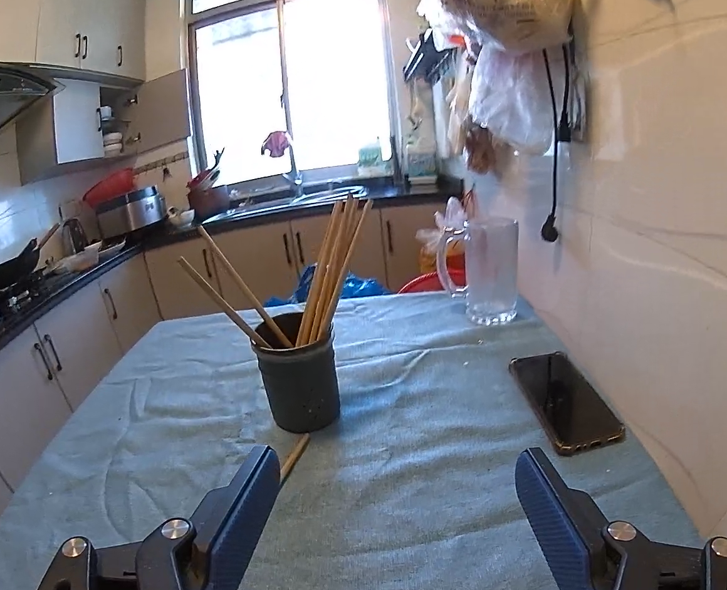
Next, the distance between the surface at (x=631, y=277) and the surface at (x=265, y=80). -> That's roughly 2.100 meters.
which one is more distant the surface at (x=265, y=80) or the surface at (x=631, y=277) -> It's the surface at (x=265, y=80).
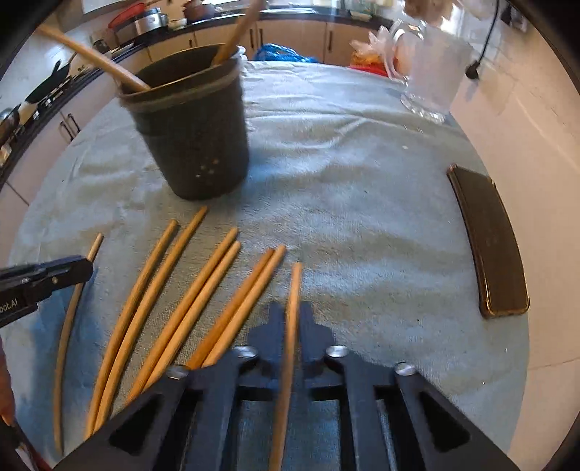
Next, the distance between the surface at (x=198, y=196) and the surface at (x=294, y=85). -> That's roughly 0.230 meters.
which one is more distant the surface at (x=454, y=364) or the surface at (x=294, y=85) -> It's the surface at (x=294, y=85).
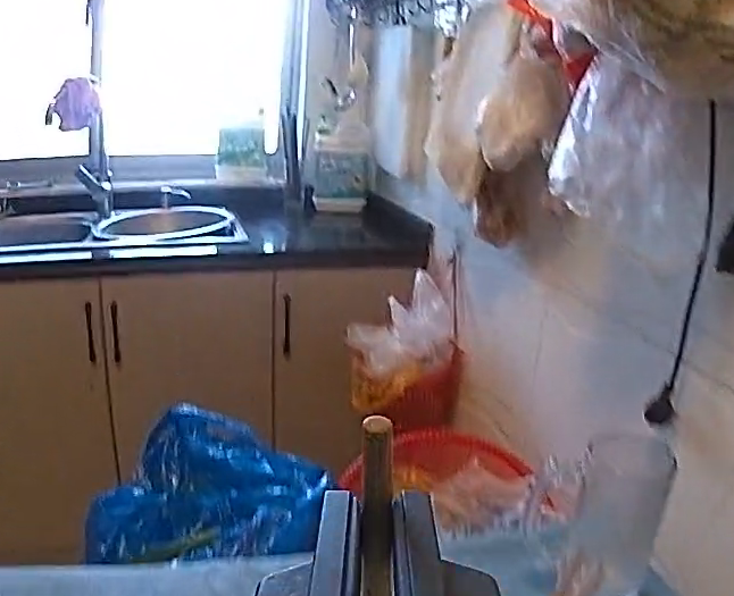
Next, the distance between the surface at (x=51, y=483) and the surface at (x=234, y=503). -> That's roughly 0.839 meters.
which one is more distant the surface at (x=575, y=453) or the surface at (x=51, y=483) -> It's the surface at (x=51, y=483).
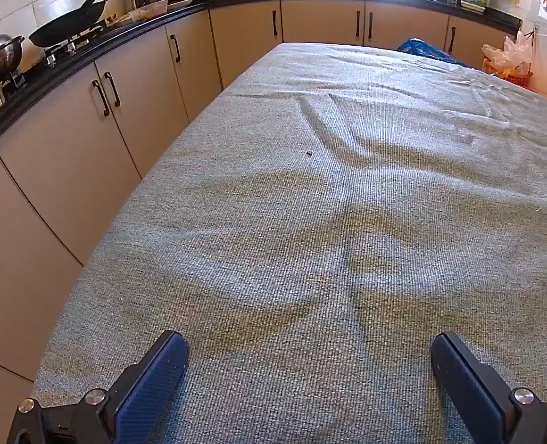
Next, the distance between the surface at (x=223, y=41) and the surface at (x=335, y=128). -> That's roughly 1.353 meters.
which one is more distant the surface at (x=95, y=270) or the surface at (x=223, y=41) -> It's the surface at (x=223, y=41).
